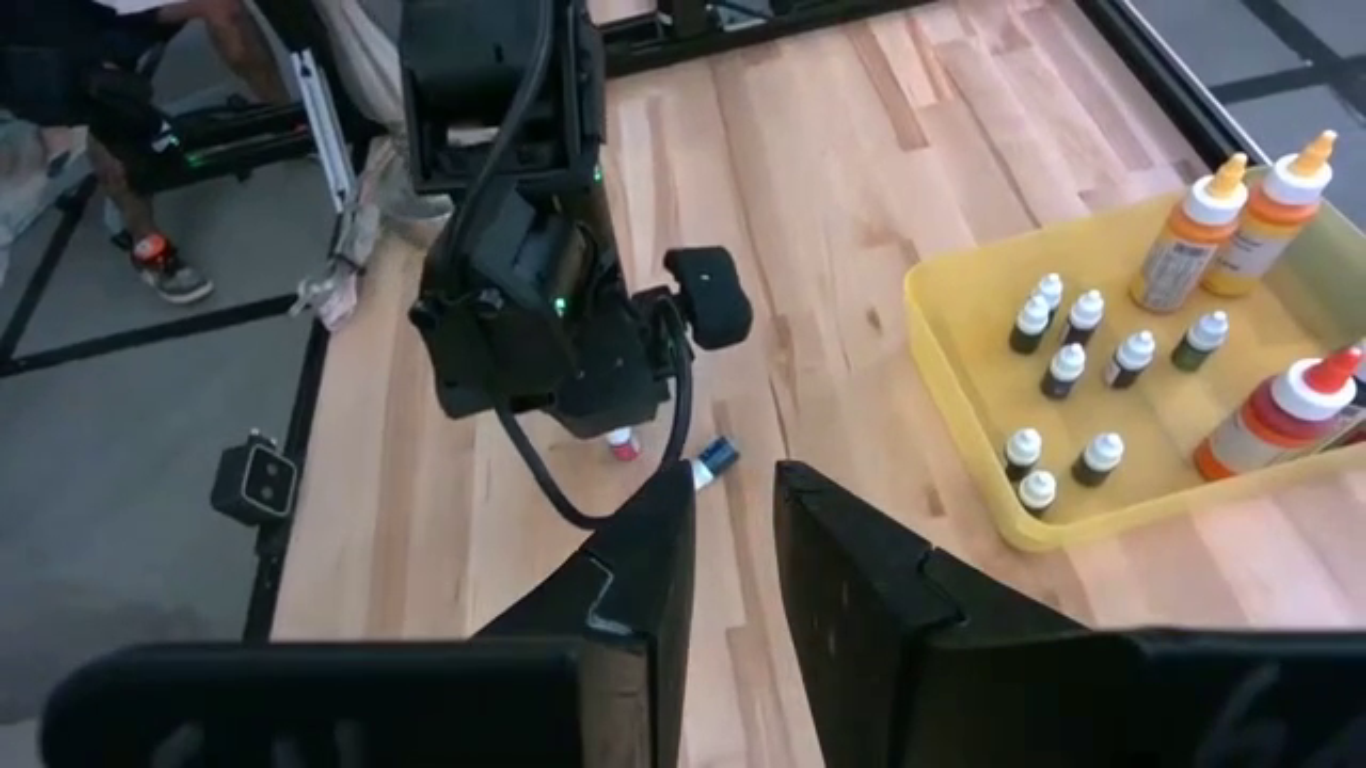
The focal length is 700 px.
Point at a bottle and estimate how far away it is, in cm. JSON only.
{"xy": [1202, 222], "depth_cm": 40.1}
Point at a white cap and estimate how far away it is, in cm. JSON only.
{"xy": [1102, 457], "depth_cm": 38.9}
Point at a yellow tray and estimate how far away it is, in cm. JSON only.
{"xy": [1303, 316], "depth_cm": 44.6}
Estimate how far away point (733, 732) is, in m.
0.383
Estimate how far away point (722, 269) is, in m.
0.419
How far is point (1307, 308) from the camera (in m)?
0.446
